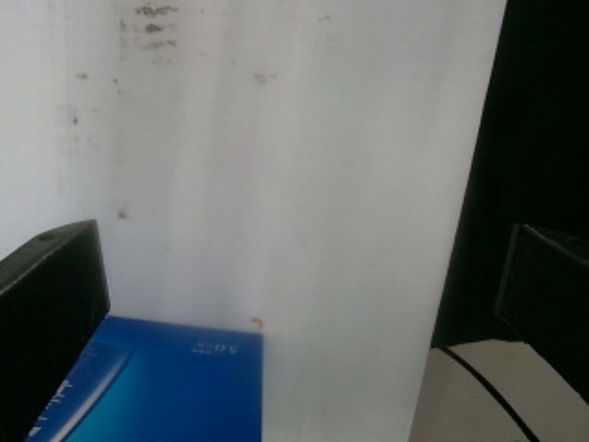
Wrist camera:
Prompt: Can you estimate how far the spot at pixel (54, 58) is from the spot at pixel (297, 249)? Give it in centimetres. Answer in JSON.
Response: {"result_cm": 22.3}

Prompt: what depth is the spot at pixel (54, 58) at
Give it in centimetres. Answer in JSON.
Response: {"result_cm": 26.6}

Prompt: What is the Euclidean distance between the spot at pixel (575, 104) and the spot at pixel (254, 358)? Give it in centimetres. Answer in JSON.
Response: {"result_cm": 29.6}

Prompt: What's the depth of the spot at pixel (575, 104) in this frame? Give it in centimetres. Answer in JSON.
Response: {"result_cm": 30.3}

